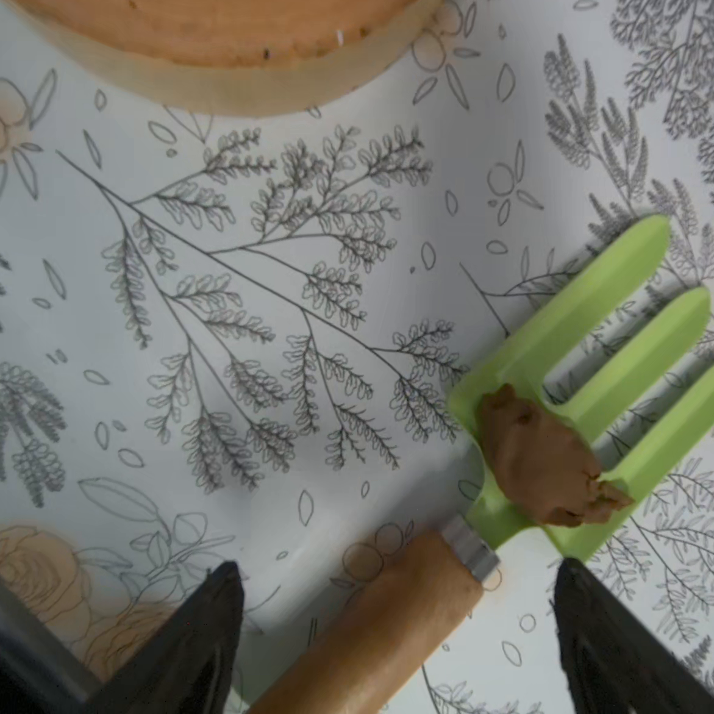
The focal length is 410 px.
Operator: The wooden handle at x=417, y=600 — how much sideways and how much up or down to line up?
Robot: The move is 0.6 centimetres right and 1.9 centimetres down.
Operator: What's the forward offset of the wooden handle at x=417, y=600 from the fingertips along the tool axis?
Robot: 0.7 centimetres more.
